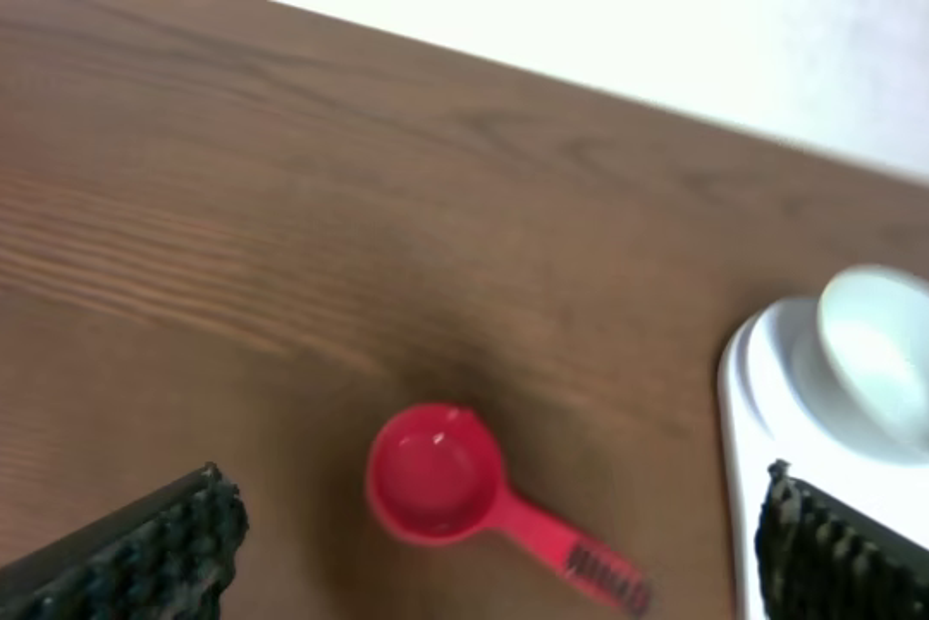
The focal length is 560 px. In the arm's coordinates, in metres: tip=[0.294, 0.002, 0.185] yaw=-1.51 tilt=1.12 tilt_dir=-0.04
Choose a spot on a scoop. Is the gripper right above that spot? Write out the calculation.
Scoop: at (439, 477)
Going straight down, the gripper lands: below the picture
Gap right in the picture ≈ 0.006 m
Gap up in the picture ≈ 0.073 m
Picture right, in the arm's axes = (cos(yaw), sin(yaw)) = (cos(-1.51), sin(-1.51)) = (0.061, -0.998)
Picture up, in the arm's axes = (-sin(yaw), cos(yaw)) = (0.998, 0.061)
Move = gap right × picture right + gap up × picture up = 0.006 × (0.061, -0.998) + 0.073 × (0.998, 0.061) = (0.073, -0.002) m
Goal = tip + move = (0.294, 0.002) + (0.073, -0.002) = (0.367, 0.000) m
Distance to move = √(0.073² + (-0.002)²) = 0.073 m
Lined up (within 0.02 m)? 0.073 ≥ 0.02, so no
